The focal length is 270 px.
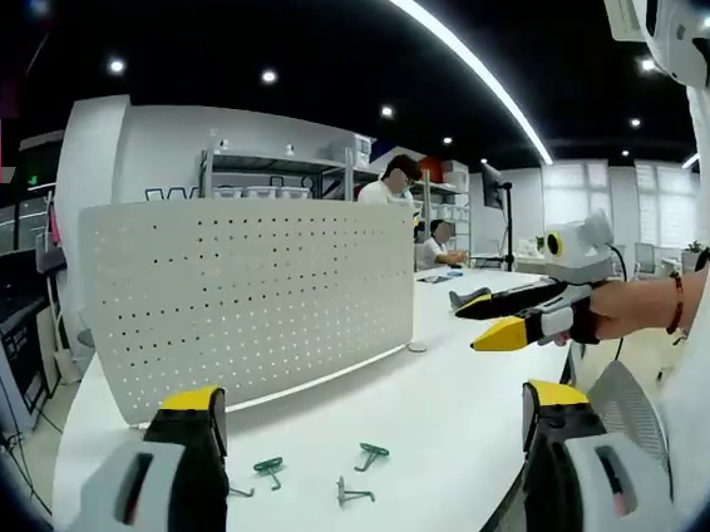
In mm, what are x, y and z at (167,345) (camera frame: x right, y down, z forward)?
(-299, 125, 330)

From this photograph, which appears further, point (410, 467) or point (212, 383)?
point (212, 383)

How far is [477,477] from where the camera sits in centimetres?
23.4

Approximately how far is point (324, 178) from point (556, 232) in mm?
3324

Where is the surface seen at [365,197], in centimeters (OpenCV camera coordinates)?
(7.2, -47.7, 181.0)

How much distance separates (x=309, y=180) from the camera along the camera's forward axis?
317.3 centimetres

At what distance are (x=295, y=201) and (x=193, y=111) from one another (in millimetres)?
2840

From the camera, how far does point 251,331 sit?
426mm

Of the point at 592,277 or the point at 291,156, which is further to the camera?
the point at 291,156

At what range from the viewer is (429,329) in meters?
0.802

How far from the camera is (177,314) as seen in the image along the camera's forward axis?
13.45 inches

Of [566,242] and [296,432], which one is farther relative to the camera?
[296,432]

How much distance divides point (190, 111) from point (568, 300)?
3266 millimetres

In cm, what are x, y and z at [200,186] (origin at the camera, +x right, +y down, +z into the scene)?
(-161.1, -81.4, 231.7)

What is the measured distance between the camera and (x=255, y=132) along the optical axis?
8.728 ft

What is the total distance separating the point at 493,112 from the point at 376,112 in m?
1.859

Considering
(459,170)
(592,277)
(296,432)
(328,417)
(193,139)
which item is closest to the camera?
(592,277)

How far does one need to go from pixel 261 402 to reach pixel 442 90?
379.2 centimetres

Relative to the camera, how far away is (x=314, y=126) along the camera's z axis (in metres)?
3.157

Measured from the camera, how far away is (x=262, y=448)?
0.314m

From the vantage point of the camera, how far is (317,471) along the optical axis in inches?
10.94

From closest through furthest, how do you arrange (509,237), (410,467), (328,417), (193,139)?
1. (410,467)
2. (328,417)
3. (509,237)
4. (193,139)

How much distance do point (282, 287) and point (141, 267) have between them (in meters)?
0.251
